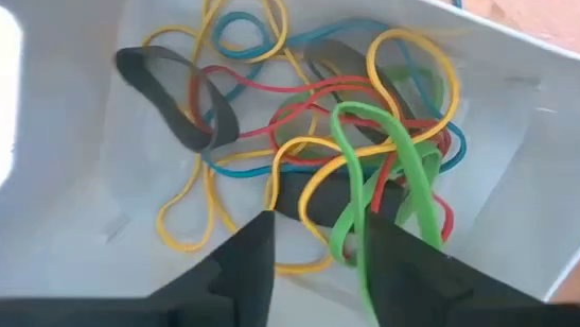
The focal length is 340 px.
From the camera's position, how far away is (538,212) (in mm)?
124

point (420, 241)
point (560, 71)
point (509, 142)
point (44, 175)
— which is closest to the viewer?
point (420, 241)

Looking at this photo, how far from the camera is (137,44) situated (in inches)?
5.67

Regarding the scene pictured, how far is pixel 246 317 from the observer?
62 mm

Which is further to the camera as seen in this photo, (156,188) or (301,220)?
(156,188)

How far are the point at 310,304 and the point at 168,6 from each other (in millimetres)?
141

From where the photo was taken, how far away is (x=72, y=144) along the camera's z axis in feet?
0.45

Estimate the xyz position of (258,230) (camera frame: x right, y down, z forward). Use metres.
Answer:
(-0.008, 0.016, 0.084)

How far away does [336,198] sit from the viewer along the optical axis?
13.5cm

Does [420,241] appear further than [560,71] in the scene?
No

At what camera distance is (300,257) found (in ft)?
0.56

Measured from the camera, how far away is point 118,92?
15.1 centimetres

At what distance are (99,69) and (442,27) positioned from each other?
127mm

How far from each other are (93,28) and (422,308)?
136 millimetres

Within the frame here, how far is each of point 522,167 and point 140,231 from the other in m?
0.17

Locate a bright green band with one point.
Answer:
(392,175)

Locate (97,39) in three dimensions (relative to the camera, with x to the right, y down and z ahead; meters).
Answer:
(-0.073, -0.047, 0.128)

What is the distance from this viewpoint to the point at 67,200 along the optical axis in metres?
0.15
